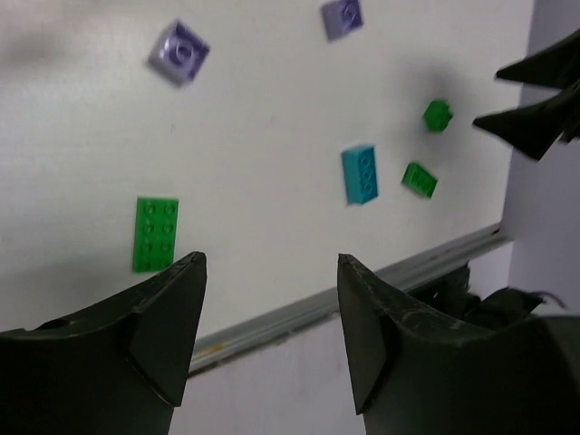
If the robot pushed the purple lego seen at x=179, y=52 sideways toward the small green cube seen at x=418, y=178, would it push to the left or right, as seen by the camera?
right
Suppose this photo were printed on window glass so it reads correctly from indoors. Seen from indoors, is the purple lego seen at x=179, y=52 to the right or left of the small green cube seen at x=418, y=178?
left
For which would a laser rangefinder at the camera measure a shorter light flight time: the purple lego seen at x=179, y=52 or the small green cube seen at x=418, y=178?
the purple lego
